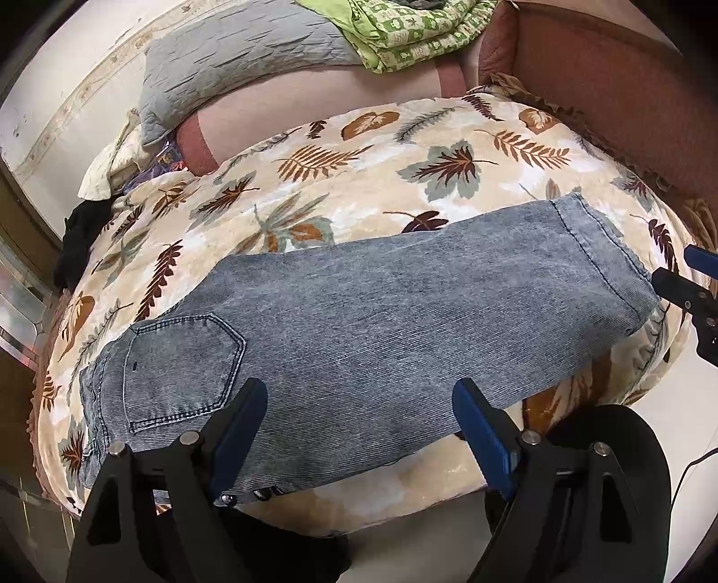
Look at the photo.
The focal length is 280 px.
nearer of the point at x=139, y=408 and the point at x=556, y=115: the point at x=139, y=408
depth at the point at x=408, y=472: 16.9 cm
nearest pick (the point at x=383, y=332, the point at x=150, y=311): the point at x=383, y=332
